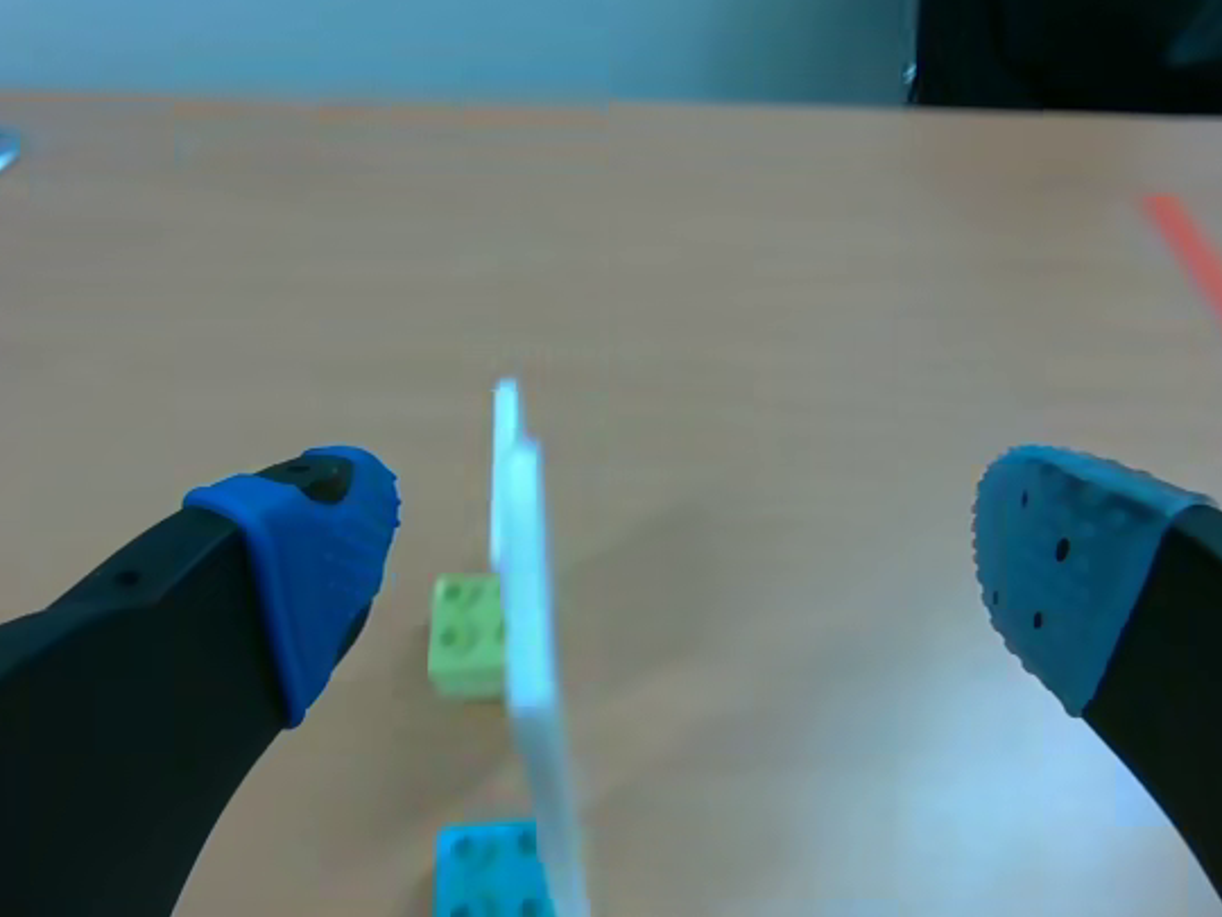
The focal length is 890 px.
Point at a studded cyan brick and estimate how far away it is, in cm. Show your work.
Position in the image: (492, 909)
Opposite edges: (435, 895), (548, 895)
Apparent span = 548 − 435 = 113 px
Physical span ≈ 2.8 cm
Depth = focal length × physical span ÷ apparent span = 890 × 2.8 ÷ 113 = 22.1 cm
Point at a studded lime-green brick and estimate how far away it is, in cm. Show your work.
Position in the image: (469, 630)
Opposite edges: (466, 573), (466, 698)
Apparent span = 698 − 573 = 125 px
Physical span ≈ 3.9 cm
Depth = focal length × physical span ÷ apparent span = 890 × 3.9 ÷ 125 = 27.8 cm
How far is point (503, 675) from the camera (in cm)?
26.9
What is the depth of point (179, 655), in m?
0.08
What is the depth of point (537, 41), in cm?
78.7
